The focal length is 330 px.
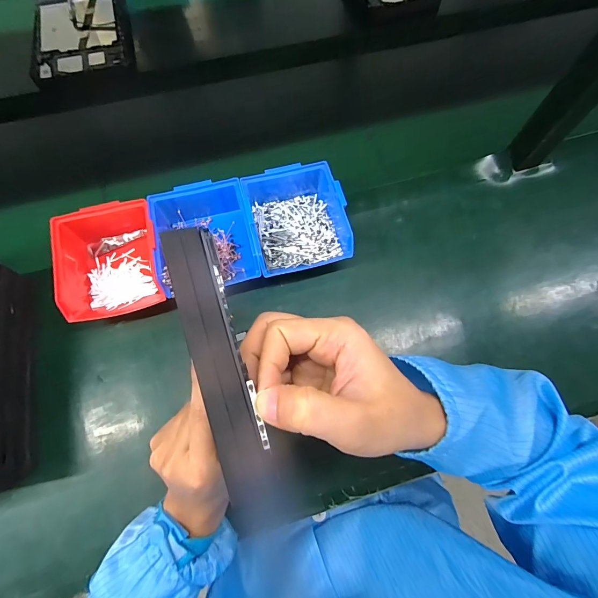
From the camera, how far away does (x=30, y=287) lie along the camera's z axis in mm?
410

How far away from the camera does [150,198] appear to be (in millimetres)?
419

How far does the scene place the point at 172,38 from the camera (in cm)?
111.8

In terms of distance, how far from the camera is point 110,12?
1.967ft

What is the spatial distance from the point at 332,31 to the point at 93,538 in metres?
1.02

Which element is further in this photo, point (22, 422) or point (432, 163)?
point (432, 163)

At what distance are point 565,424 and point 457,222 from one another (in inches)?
11.80

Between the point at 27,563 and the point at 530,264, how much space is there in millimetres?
706

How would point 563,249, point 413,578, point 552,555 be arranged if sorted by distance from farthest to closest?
point 563,249, point 413,578, point 552,555

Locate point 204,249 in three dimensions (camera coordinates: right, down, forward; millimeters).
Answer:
(-55, -28, 189)

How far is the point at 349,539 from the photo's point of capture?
0.39 metres

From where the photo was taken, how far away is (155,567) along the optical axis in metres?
0.28

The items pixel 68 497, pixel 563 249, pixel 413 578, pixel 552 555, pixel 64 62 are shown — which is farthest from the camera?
pixel 64 62

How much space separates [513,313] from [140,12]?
1389 mm

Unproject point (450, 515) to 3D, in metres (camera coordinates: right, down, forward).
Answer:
(0.204, 0.292, 0.441)

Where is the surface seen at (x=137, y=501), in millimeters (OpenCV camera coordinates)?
(-186, 233, 376)

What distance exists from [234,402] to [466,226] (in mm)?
447

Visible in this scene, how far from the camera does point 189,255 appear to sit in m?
0.19

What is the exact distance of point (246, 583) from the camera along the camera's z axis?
36.6cm

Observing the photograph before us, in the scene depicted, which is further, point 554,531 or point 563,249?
point 563,249

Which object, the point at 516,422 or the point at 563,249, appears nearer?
the point at 516,422

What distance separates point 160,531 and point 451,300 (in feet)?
1.37

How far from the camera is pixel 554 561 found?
255mm
